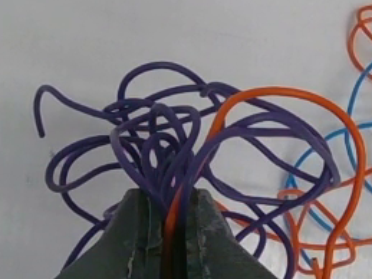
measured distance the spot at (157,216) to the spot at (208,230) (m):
0.013
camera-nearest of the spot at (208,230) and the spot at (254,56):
spot at (208,230)
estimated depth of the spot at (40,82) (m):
0.259
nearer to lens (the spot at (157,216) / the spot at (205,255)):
spot at (205,255)
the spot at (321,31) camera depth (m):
0.270
